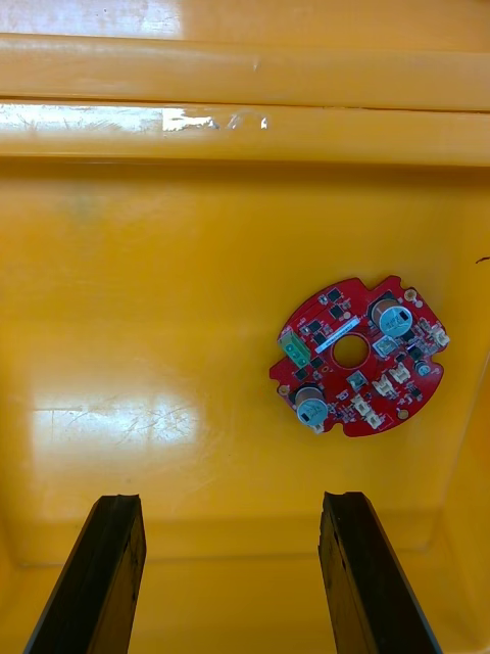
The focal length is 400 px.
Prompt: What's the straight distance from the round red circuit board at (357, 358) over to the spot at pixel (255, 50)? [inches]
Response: 6.2 in

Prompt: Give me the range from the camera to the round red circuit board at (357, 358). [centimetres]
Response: 22.0 cm

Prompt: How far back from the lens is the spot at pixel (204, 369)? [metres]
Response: 0.224 m

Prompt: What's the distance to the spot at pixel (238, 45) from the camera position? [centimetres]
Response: 11.2 cm

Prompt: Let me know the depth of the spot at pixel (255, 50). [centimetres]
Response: 11.2 cm

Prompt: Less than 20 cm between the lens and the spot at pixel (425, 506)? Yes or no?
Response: no

